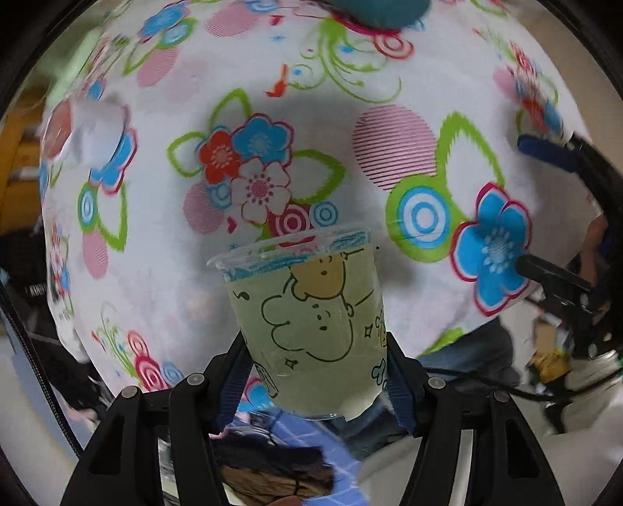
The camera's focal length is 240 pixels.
Q: Tell me if pixel (234,443) is farther away than pixel (436,161).
A: Yes
Q: Checking: how far is the floral tablecloth at (389,97) from my camera right now, in centimeters? Roughly is fine.
A: 12 centimeters
Q: is pixel (301,192) behind pixel (114,322) depth-wise
A: No
Q: Of pixel (234,230) and pixel (324,436), which is a longer way from the camera?
A: Pixel (324,436)
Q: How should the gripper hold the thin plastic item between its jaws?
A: Grip it gently and keep it upright so that it isn't crushed or tipped.
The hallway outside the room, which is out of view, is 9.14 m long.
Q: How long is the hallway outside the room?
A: 9.14 m
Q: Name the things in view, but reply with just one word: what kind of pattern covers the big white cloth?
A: Floral
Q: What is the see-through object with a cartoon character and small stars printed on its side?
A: A plastic cup
